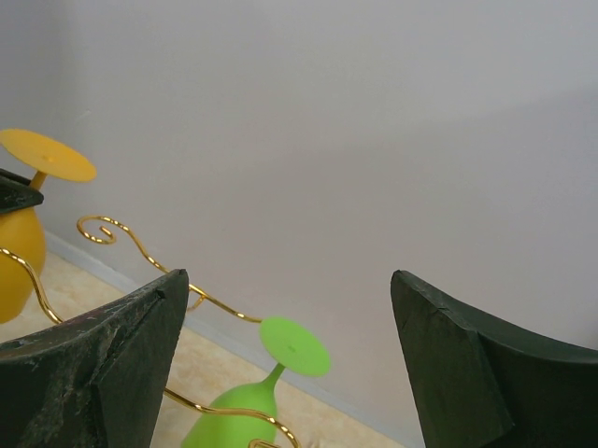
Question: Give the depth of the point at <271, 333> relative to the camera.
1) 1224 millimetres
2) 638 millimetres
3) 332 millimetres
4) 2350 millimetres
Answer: 3

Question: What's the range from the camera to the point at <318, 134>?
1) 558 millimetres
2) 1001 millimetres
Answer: 1

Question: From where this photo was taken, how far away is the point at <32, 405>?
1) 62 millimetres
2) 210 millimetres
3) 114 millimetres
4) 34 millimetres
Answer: 1

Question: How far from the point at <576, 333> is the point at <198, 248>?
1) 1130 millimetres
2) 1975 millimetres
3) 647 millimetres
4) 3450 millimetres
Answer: 3

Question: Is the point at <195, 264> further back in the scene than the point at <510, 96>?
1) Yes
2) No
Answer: 1

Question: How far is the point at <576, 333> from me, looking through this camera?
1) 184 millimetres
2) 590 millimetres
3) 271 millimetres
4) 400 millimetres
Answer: 2

